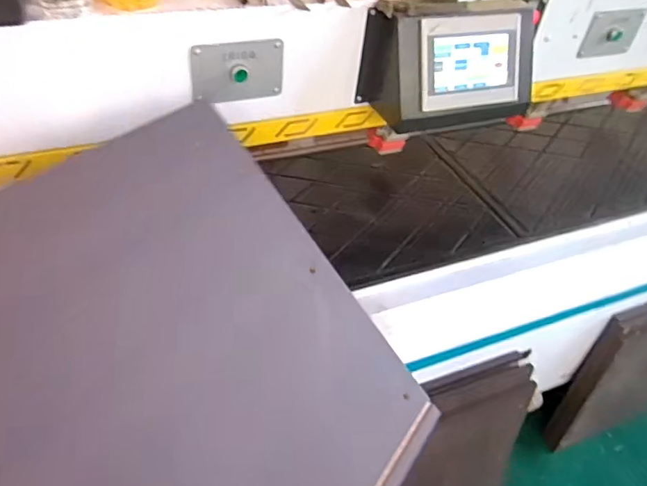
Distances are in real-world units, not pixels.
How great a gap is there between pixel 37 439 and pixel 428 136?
45.97 inches

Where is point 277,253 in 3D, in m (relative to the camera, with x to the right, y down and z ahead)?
(-0.064, 0.014, 0.710)

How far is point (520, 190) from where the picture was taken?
1.31m

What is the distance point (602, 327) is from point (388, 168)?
71.4 cm

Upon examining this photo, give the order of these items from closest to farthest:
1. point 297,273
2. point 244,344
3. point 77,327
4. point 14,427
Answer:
point 14,427 → point 77,327 → point 244,344 → point 297,273

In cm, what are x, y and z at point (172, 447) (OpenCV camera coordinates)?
(-17.2, 23.1, 59.3)

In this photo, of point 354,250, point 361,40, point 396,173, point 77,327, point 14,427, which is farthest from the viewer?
point 396,173

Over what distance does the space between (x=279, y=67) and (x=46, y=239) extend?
45.7cm

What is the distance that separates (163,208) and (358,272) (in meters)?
0.49

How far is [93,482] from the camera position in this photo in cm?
54.8

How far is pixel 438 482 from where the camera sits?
148.6cm

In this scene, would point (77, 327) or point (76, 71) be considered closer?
point (77, 327)

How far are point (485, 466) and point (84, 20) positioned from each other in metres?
1.46

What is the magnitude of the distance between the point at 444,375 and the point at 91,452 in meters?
1.04

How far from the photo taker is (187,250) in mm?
646

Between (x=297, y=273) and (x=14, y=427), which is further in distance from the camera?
(x=297, y=273)

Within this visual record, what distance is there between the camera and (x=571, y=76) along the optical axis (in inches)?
44.63

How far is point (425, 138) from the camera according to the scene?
141.2 cm

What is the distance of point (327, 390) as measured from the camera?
698 millimetres

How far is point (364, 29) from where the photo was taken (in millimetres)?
845

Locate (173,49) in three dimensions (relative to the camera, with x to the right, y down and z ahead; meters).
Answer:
(-0.225, -0.290, 0.743)

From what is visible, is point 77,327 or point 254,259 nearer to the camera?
point 77,327

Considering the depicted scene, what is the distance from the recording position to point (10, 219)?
53.8cm
